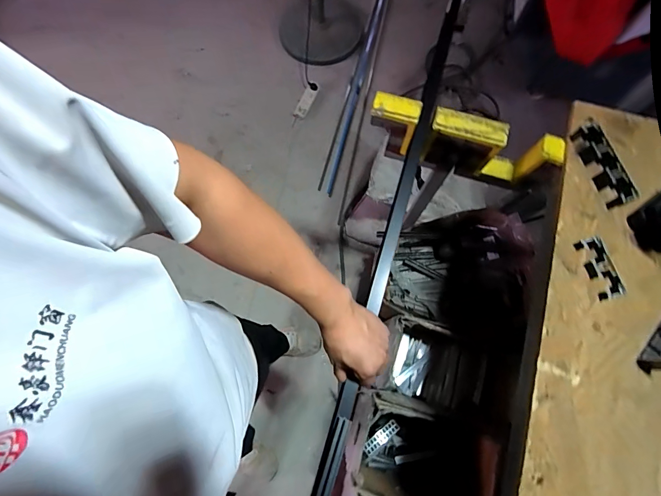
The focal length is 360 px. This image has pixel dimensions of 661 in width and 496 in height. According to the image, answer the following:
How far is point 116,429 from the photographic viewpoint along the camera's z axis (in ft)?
0.741

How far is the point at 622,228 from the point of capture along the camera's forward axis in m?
0.557

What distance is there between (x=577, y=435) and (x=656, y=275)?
269 mm

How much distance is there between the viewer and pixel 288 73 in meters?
1.765

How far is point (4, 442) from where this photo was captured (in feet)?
0.547

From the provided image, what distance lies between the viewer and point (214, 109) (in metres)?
1.723

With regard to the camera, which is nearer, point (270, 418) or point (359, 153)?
point (270, 418)

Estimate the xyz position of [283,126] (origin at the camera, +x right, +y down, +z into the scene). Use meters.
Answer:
(-0.226, -0.585, 1.714)

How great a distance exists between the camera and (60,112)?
0.183 meters

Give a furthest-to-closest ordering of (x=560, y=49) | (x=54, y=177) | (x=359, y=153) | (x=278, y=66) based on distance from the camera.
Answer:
(x=278, y=66)
(x=359, y=153)
(x=560, y=49)
(x=54, y=177)

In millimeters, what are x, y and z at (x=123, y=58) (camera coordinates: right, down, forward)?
(-1005, -922, 1730)

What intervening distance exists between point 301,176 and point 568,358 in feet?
4.247

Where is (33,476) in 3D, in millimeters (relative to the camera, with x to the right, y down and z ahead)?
(-154, 118, 184)

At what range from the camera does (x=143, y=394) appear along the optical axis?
0.241m

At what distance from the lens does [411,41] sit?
188.1 centimetres

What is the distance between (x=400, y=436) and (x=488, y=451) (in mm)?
250

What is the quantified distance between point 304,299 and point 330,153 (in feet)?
4.341

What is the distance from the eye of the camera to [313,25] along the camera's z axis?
69.64 inches

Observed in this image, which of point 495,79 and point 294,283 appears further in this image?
point 495,79

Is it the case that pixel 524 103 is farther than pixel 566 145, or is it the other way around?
pixel 524 103

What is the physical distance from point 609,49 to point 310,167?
1.182m

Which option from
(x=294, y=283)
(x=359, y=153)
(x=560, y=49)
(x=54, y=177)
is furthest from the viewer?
(x=359, y=153)

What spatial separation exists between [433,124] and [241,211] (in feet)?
1.400
